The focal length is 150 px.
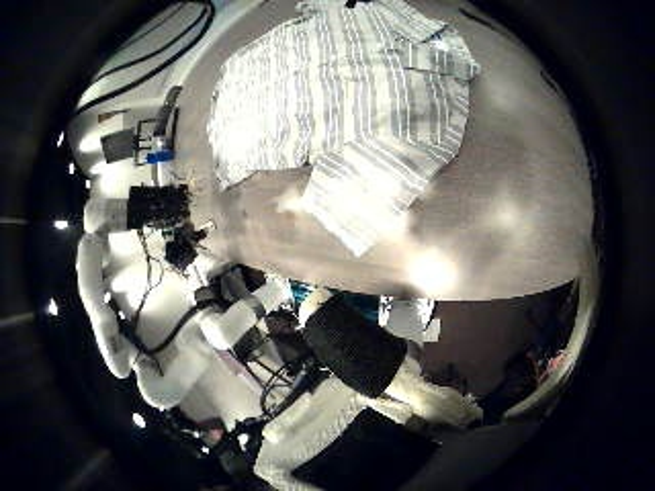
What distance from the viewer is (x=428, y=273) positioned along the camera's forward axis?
0.23 metres

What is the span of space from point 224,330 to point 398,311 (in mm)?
468

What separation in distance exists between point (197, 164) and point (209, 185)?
0.17 meters

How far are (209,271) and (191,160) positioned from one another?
53.08 inches

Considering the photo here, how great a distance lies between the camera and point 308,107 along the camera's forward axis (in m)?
0.23

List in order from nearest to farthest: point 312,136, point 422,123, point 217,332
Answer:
point 422,123
point 312,136
point 217,332

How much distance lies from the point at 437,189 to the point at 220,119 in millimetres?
640

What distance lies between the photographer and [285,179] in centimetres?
32.0

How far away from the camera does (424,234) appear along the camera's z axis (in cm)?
22.1

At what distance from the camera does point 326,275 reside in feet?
1.14

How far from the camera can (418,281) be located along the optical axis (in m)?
0.25

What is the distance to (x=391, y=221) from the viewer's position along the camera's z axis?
24.2 centimetres

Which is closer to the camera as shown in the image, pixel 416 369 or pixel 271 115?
pixel 416 369

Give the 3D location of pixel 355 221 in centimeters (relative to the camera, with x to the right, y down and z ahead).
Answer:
(6.0, -3.6, 27.4)

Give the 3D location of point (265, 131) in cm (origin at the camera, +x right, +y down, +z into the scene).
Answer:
(-12.9, -24.8, 28.9)

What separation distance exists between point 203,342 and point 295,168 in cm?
55.9

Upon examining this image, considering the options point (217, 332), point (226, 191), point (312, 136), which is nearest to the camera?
point (312, 136)

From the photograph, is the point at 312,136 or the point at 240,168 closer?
the point at 312,136

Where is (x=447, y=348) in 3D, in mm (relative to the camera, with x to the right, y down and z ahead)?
(1136, 974, 954)

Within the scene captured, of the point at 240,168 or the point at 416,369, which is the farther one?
the point at 240,168

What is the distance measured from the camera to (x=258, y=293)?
506 mm

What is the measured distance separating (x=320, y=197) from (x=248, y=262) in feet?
1.20

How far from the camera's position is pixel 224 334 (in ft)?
1.12
